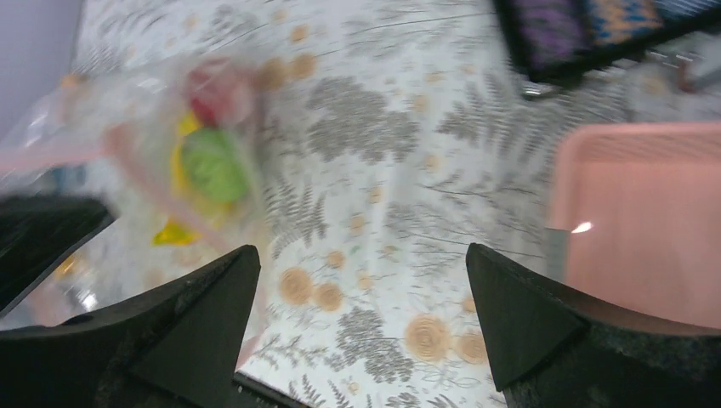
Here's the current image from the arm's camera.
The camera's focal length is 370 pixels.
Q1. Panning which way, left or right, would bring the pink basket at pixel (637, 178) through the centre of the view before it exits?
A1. right

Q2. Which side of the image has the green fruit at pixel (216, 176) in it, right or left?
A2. left

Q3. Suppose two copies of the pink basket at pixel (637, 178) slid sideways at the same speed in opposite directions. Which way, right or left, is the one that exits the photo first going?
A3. right

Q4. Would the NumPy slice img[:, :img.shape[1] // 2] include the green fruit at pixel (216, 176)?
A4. yes

